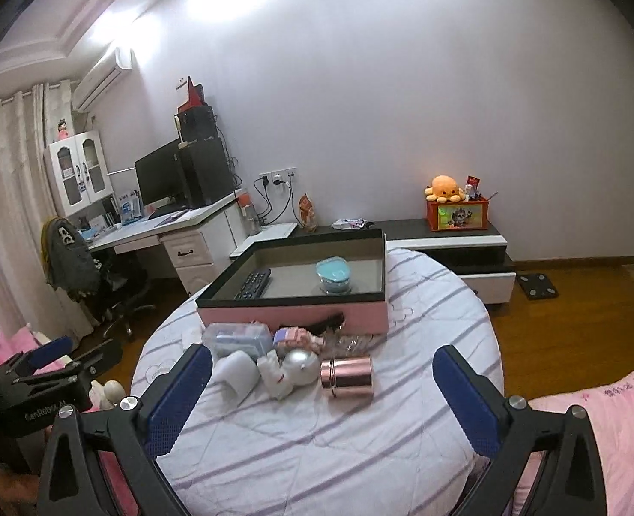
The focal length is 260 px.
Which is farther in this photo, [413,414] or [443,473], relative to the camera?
[413,414]

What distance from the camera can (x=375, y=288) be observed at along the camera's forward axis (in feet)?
1.38

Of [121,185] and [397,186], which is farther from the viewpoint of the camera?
[121,185]

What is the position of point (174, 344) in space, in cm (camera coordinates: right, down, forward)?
(-24.2, 14.3, 38.6)

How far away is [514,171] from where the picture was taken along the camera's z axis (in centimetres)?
119.8

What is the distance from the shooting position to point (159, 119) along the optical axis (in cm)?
151.7

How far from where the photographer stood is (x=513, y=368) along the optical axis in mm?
852

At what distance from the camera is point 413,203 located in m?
1.46

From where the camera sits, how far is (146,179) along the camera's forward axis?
158.4cm

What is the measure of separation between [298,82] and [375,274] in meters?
1.33

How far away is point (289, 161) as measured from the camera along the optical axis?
4.955 feet

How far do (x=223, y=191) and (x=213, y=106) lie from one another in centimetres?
59.6

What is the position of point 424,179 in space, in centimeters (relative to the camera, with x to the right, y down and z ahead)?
(61.2, -45.4, 138.7)

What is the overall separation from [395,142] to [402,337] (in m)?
1.30

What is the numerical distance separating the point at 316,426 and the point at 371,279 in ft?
0.89

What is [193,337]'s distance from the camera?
370mm

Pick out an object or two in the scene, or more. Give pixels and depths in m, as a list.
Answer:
- silver ball (302, 364): 0.270 m
- small pink block toy (297, 338): 0.302 m

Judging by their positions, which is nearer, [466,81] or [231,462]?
[231,462]
